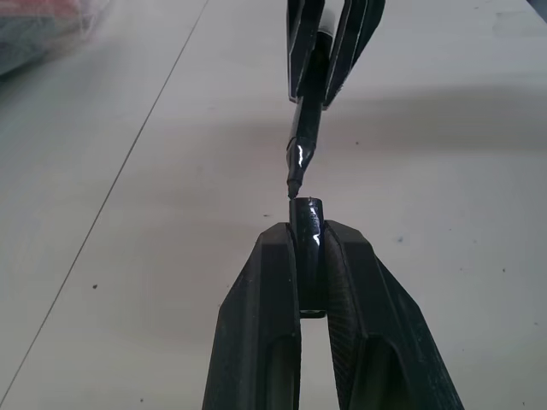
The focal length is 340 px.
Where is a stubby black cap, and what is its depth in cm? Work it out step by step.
Position in the image: (306, 224)
Edges: (306, 197), (309, 318)
Apparent span = √((309 − 306)² + (318 − 197)²) = 121 px
Actual span ≈ 3.3 cm
Distance = focal length × actual span ÷ apparent span = 340 × 3.3 ÷ 121 = 9.3 cm
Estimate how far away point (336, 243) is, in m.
0.080
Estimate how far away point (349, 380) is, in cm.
6.5
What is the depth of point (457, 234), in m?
0.196
